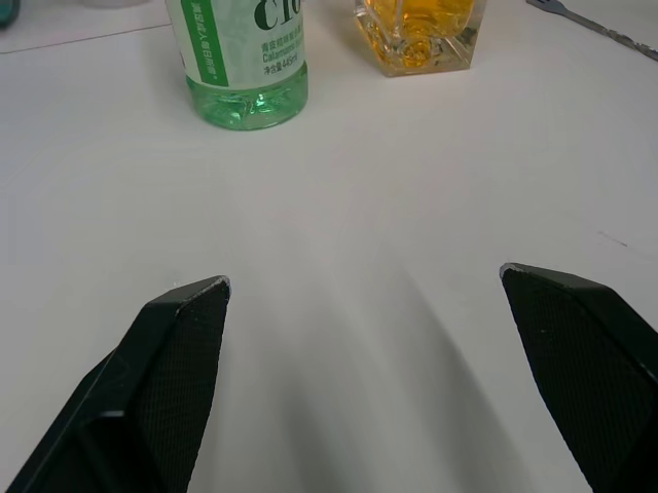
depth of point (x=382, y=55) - 23.3 cm.
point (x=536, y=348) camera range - 8.7 cm.
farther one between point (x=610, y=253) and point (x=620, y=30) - Point (x=620, y=30).
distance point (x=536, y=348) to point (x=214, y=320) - 7.0 cm.
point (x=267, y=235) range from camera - 15.6 cm.
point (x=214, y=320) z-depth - 9.0 cm.
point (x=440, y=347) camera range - 12.6 cm.
